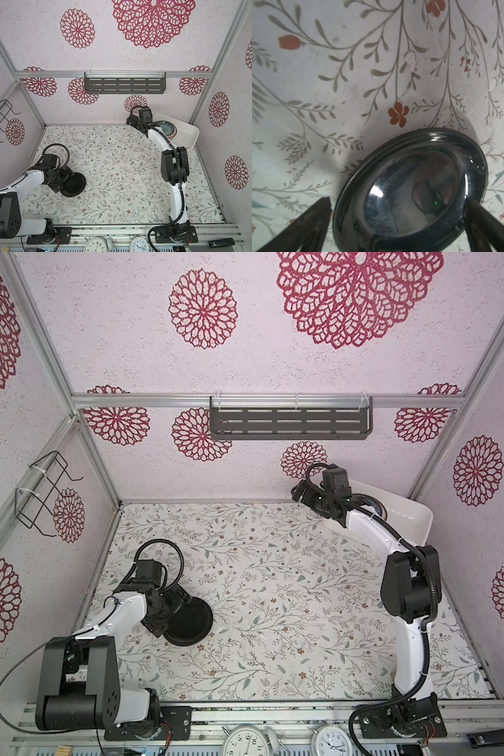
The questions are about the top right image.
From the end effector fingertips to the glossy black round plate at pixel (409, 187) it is 42 millimeters.
